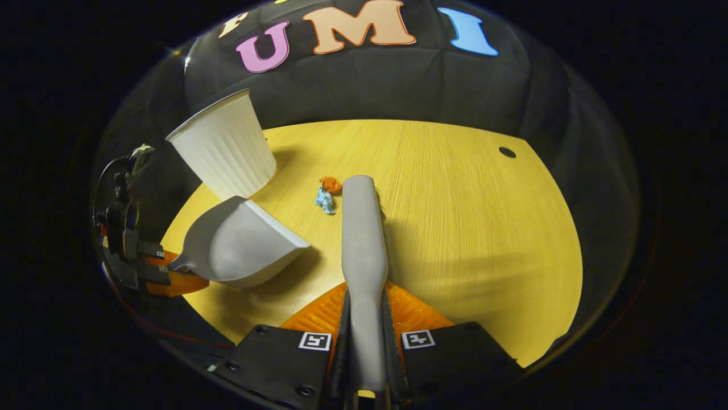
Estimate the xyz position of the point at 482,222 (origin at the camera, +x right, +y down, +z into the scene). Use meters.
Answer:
(0.183, 0.000, 0.238)

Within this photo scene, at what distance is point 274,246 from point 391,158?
28.8 cm

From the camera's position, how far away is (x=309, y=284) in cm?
22.6

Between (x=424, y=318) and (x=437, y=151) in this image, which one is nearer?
(x=424, y=318)

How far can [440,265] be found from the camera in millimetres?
214

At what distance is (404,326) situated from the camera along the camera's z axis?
3.34 inches

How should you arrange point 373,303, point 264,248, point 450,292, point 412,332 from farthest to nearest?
point 264,248 → point 450,292 → point 373,303 → point 412,332

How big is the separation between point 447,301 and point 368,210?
156 mm

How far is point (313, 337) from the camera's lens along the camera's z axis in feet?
0.220

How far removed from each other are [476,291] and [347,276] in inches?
6.90

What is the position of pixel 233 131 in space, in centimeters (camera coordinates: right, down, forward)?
(-22.6, -18.4, 23.8)

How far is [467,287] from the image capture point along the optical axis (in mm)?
189

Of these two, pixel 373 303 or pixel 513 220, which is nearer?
pixel 373 303

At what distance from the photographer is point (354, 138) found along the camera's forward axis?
0.430 meters

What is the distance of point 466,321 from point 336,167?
0.367 meters

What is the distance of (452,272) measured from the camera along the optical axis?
20.5cm

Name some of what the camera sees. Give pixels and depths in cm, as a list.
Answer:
- small grey broom (361, 239): 12.8 cm
- pan (242, 242): 27.2 cm
- bin (224, 148): 24.6 cm

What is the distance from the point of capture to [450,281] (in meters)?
0.199
